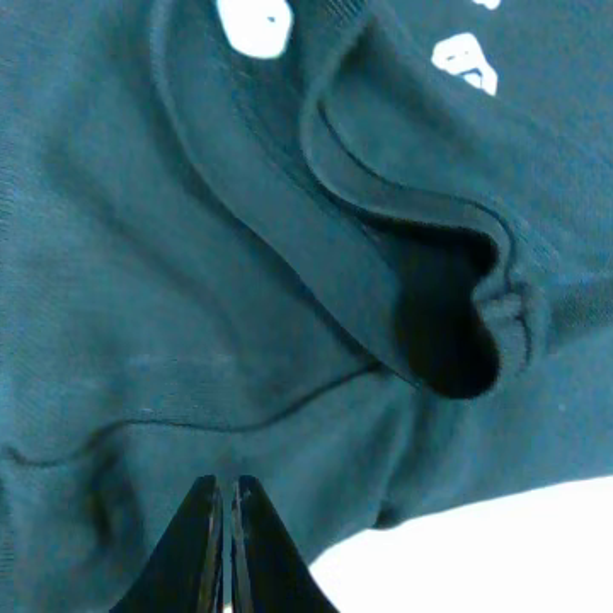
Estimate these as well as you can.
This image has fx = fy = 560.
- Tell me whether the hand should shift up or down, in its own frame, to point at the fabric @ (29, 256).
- Up
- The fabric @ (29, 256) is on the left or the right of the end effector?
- Left
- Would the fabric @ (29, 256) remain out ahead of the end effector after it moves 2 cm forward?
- Yes
